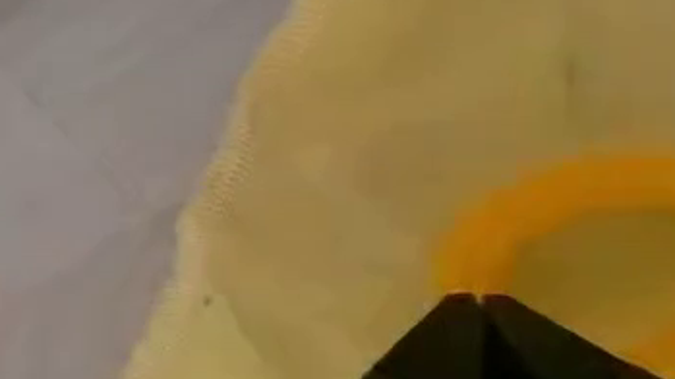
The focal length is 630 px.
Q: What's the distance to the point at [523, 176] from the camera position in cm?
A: 10.2
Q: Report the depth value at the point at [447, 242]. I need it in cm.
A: 10.7
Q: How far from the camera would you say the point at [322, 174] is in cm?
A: 10.8
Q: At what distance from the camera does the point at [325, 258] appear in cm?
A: 11.1
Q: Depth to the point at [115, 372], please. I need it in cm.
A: 11.6
